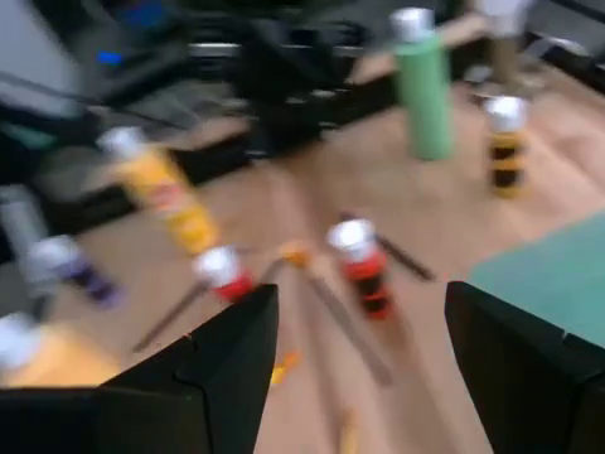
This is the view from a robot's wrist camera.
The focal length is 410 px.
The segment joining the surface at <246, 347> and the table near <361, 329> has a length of 30.3cm.
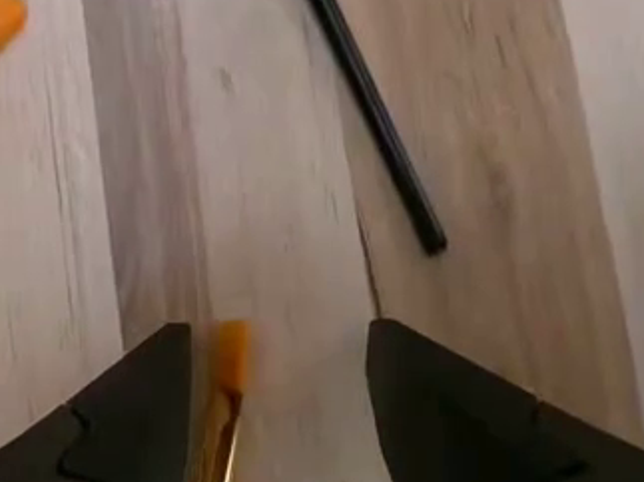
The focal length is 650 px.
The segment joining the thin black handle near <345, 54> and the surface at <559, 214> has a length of 4.9cm.
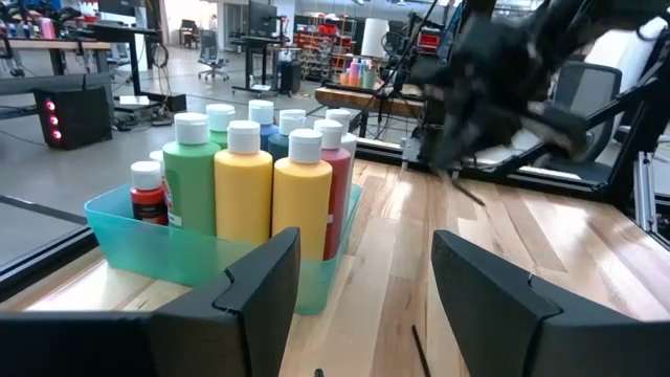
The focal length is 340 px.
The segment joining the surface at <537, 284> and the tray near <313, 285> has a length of 26.0cm.
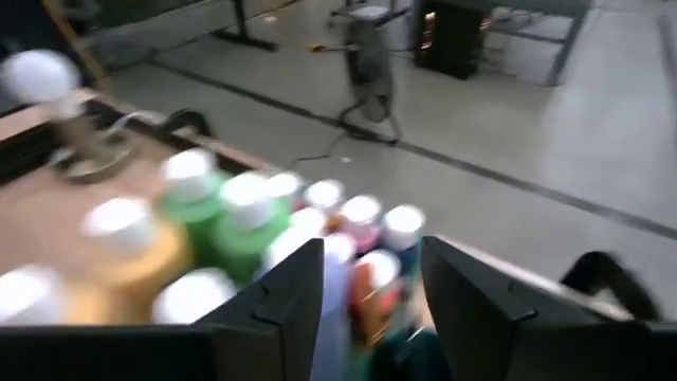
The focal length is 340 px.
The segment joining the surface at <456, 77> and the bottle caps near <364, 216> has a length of 254.4cm.
